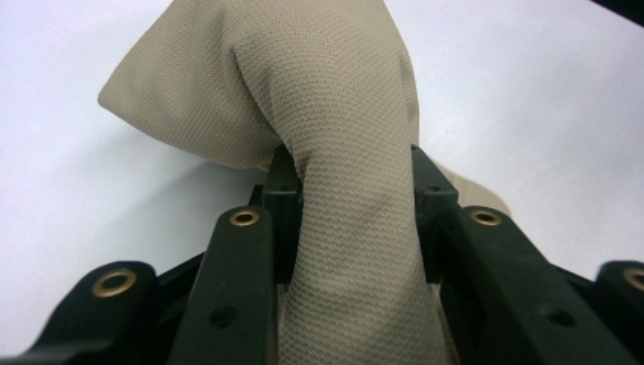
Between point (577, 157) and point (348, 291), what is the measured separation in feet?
0.695

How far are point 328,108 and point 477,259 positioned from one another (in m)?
0.047

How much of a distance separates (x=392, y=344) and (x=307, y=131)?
0.053m

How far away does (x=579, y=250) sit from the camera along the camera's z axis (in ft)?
0.561

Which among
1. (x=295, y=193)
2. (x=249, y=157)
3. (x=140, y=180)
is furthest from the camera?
(x=140, y=180)

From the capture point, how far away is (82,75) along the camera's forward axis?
7.19 inches

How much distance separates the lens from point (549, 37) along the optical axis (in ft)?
0.930

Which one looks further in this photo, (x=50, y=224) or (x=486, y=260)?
(x=50, y=224)

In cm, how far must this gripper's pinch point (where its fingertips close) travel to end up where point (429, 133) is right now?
11.3

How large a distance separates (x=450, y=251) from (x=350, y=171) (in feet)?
0.097

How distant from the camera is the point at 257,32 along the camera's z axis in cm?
8.6

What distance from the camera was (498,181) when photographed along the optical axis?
18.7cm

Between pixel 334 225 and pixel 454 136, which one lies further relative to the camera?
pixel 454 136

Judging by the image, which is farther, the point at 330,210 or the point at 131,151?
the point at 131,151

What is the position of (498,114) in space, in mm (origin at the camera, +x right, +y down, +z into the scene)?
(118, -45, 219)

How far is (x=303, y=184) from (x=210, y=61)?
46mm

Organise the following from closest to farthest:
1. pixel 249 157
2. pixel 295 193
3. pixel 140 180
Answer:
1. pixel 295 193
2. pixel 249 157
3. pixel 140 180

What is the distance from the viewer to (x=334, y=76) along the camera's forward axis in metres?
0.084

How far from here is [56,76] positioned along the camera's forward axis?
7.07 inches

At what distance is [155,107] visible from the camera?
108mm

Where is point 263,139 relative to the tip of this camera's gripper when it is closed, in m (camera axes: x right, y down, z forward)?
(-0.024, -0.009, -0.001)

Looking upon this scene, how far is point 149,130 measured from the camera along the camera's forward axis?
12.0cm

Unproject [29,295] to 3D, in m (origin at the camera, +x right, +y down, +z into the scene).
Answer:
(-0.109, 0.042, 0.122)

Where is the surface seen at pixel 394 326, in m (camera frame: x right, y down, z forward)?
(0.016, 0.031, 0.071)

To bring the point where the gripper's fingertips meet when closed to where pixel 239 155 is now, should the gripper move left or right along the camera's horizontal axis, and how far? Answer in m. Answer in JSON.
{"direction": "left", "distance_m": 0.034}

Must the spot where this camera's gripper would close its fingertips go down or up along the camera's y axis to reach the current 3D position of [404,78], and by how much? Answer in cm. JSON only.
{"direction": "up", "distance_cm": 2.9}

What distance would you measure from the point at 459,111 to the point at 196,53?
17.2 cm
